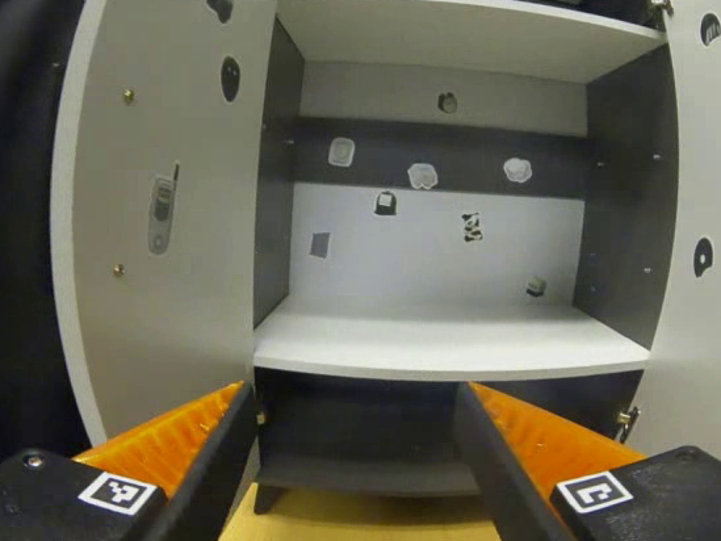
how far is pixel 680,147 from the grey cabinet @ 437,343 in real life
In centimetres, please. about 37.3 centimetres
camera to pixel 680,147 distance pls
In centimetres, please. about 33.8 centimetres
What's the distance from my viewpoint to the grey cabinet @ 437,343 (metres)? about 0.475 metres
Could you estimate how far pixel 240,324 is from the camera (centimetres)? about 37.8 centimetres
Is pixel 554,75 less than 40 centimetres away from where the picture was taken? no
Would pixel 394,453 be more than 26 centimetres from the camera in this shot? yes
